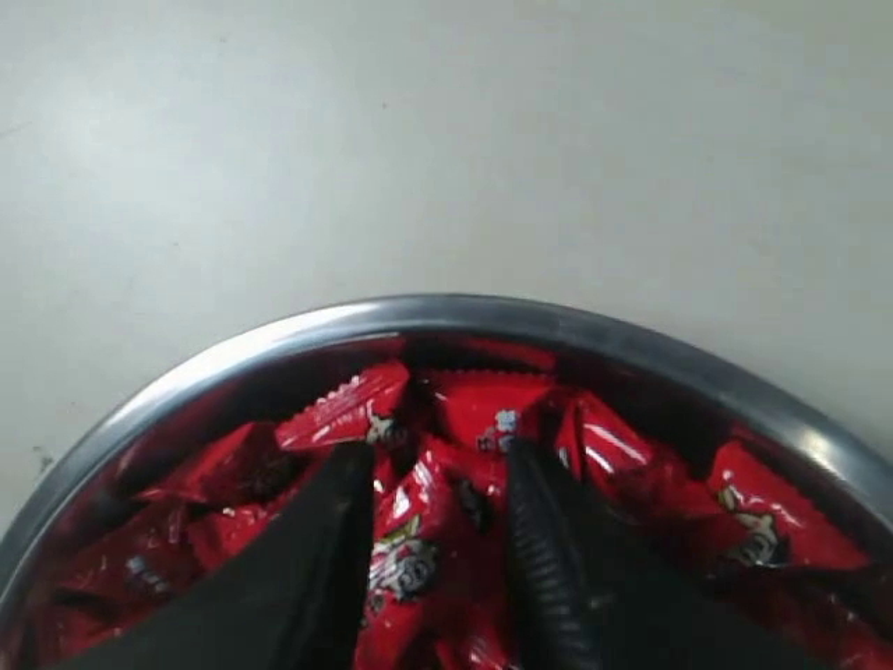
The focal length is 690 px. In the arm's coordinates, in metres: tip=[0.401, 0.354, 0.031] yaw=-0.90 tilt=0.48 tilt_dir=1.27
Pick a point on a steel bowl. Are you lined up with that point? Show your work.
Steel bowl: at (687, 397)
Spot straight below the gripper: (473, 463)
Offset right in the picture ~ 0.041 m
Offset up in the picture ~ 0.017 m
Picture right, in the arm's axes = (cos(yaw), sin(yaw)) = (cos(-0.90), sin(-0.90)) = (0.622, -0.783)
Picture up, in the arm's axes = (-sin(yaw), cos(yaw)) = (0.783, 0.622)
Move = offset right * picture right + offset up * picture up = 0.041 * (0.622, -0.783) + 0.017 * (0.783, 0.622) = (0.039, -0.022) m
Target = tip + move = (0.401, 0.354) + (0.039, -0.022) = (0.440, 0.332) m
Distance to move = sqrt(0.039**2 + (-0.022)**2) = 0.045 m
Lined up (within 0.02 m)? 0.045 >= 0.02, so no
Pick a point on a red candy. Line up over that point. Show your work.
Red candy: at (791, 533)
Spot straight below the gripper: (473, 463)
Offset right in the picture ~ 0.061 m
Offset up in the picture ~ -0.009 m
Picture right, in the arm's axes = (cos(yaw), sin(yaw)) = (cos(-0.90), sin(-0.90)) = (0.622, -0.783)
Picture up, in the arm's axes = (-sin(yaw), cos(yaw)) = (0.783, 0.622)
Move = offset right * picture right + offset up * picture up = 0.061 * (0.622, -0.783) + (-0.009) * (0.783, 0.622) = (0.031, -0.053) m
Target = tip + move = (0.401, 0.354) + (0.031, -0.053) = (0.432, 0.301) m
Distance to move = sqrt(0.031**2 + (-0.053)**2) = 0.061 m
Lined up before the move (within 0.02 m)? 0.061 >= 0.02, so no
